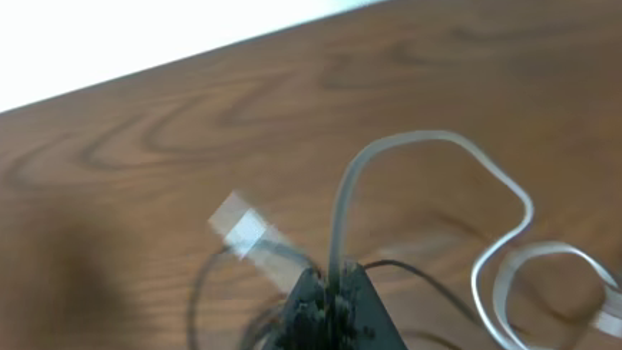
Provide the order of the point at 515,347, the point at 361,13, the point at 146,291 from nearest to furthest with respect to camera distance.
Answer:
the point at 515,347, the point at 146,291, the point at 361,13

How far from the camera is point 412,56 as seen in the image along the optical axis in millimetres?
557

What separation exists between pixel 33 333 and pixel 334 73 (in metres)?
0.47

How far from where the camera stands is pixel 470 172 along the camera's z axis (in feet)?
1.67

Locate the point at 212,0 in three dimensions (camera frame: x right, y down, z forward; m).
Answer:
(-0.113, -0.200, 0.524)

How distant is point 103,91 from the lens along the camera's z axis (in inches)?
25.12

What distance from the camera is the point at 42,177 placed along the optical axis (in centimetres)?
62.1

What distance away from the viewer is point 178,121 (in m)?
0.60

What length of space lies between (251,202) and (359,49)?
0.759ft

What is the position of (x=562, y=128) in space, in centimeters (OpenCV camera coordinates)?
(27.6, -5.1, 49.9)

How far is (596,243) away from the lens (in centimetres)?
46.5

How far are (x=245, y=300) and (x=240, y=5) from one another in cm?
34.0

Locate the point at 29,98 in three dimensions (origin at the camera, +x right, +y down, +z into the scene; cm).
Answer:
(-39.0, -10.7, 64.1)

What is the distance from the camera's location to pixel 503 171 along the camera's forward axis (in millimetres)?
501

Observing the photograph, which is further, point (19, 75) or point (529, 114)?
point (19, 75)

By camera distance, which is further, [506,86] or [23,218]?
[23,218]

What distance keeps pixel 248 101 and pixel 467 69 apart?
0.889 ft

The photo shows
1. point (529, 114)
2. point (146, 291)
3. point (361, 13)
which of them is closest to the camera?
point (529, 114)

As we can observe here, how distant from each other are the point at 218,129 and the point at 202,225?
0.12 meters

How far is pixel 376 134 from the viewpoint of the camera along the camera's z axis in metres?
0.54

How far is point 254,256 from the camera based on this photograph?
535mm

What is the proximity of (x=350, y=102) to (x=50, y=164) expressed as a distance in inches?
16.01
